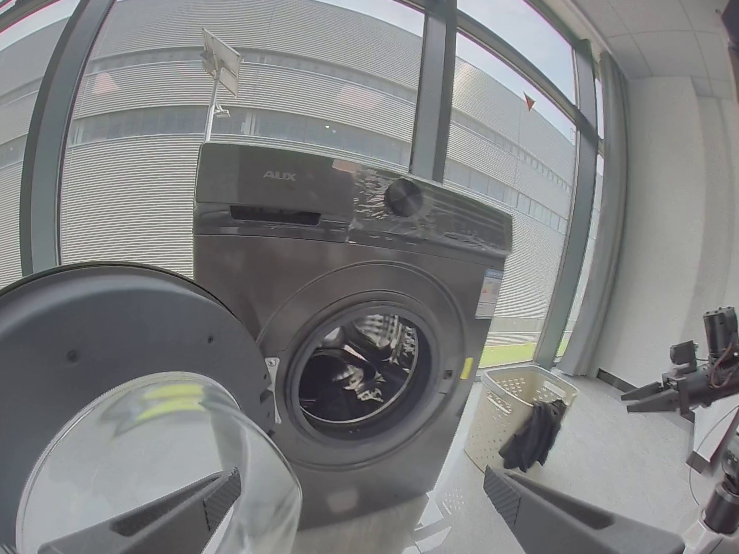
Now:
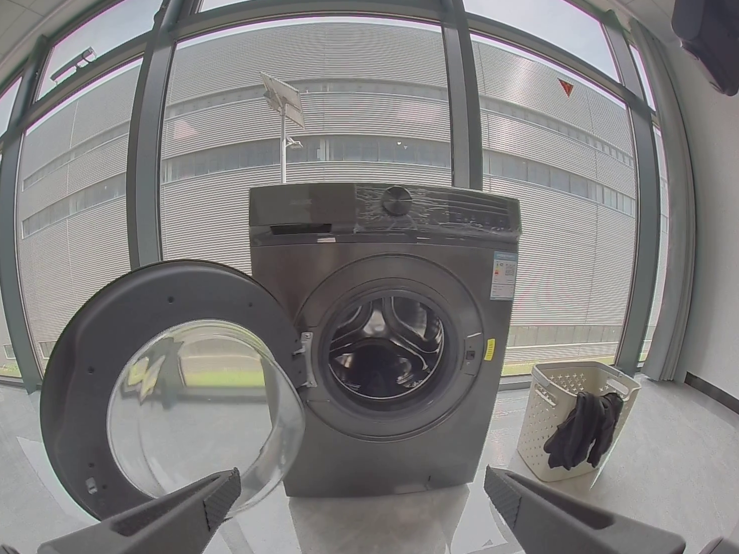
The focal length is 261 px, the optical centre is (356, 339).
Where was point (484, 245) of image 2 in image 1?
[476, 260]
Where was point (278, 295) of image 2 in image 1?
[235, 307]
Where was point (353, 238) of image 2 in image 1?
[344, 237]
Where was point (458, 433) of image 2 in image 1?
[426, 449]
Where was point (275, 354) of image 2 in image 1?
[241, 400]
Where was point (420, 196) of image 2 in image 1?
[429, 197]
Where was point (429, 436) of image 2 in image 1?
[399, 456]
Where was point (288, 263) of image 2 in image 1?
[253, 264]
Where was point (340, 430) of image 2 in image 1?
[307, 466]
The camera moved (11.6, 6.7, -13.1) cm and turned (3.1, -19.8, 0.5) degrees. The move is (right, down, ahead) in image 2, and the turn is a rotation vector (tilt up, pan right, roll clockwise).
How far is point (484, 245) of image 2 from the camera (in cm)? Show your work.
Same point in image 1: (476, 260)
Lens distortion: too large to triangulate
Depth ≈ 50.8 cm
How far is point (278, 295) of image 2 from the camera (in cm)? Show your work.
Same point in image 1: (235, 307)
Lens distortion: too large to triangulate
Depth ≈ 52.2 cm
